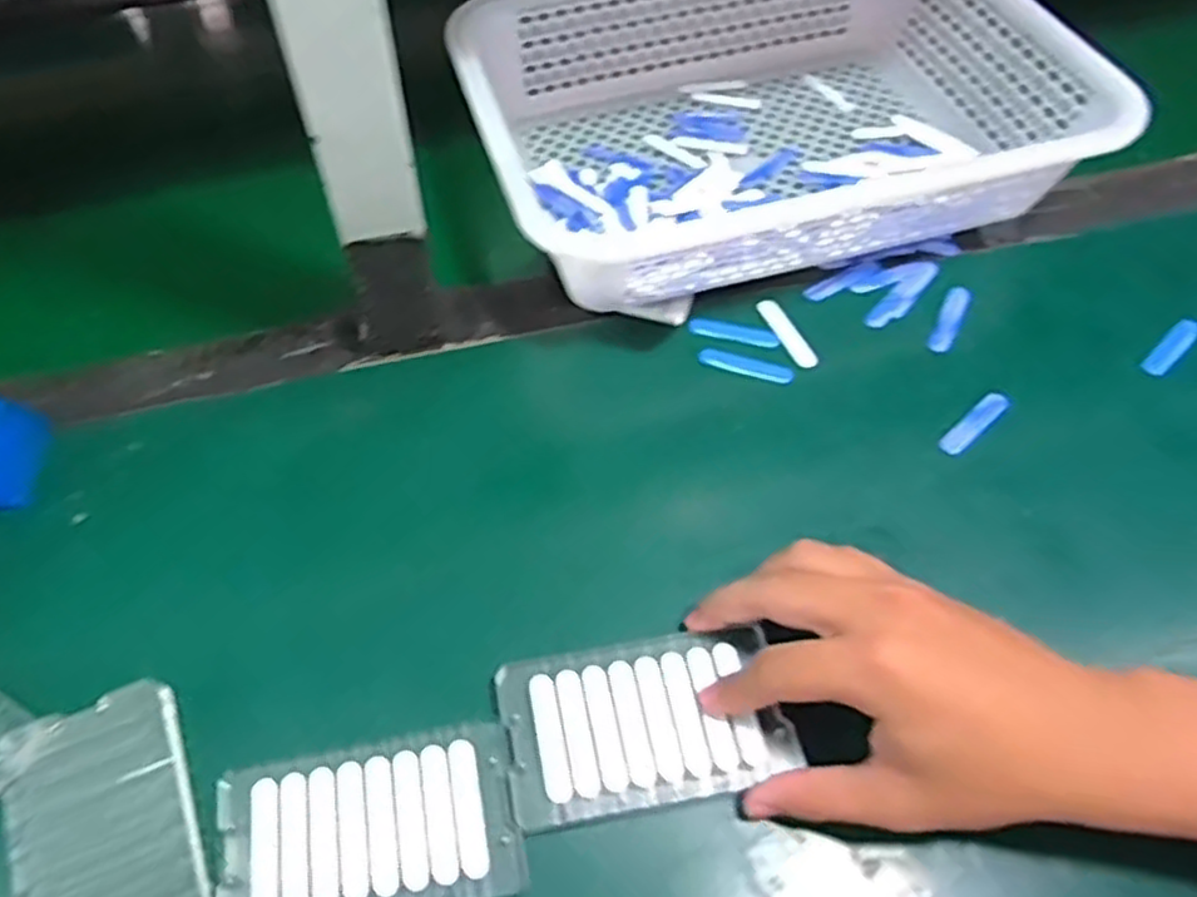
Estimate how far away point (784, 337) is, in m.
0.482
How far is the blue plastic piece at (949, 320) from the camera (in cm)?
48.5
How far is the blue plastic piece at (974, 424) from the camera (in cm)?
45.3
